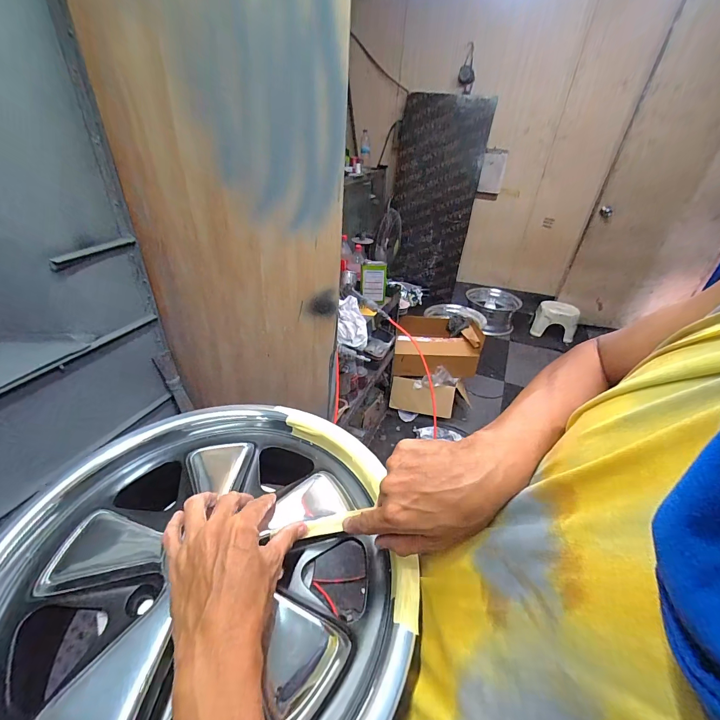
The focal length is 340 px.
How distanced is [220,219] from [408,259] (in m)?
2.09

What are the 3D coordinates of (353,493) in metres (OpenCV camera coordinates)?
(-0.008, 0.173, 0.443)

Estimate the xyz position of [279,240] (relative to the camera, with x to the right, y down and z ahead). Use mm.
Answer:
(-187, -278, 797)

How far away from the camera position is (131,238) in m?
0.95

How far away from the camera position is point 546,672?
0.633ft

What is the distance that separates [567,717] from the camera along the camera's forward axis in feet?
0.57

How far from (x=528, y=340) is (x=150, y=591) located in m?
2.64

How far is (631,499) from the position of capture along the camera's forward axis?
0.637 ft

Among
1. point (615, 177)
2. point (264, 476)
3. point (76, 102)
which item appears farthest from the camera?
point (615, 177)

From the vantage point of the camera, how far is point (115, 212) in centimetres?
91.3

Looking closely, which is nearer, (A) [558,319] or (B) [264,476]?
(B) [264,476]

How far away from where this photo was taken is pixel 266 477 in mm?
562

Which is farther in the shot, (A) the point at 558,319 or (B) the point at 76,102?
(A) the point at 558,319

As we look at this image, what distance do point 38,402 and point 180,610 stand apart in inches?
37.46

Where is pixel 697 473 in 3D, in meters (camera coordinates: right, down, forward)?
(0.130, 0.044, 0.132)

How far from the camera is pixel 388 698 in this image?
261 mm

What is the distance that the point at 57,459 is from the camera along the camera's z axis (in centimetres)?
97.1

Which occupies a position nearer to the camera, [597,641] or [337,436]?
[597,641]

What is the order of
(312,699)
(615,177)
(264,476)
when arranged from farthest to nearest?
1. (615,177)
2. (264,476)
3. (312,699)

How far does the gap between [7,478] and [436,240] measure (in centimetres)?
270.6

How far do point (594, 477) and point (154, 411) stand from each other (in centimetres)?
125.4

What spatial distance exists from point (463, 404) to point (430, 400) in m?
0.20

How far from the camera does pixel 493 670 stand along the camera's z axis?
0.23m
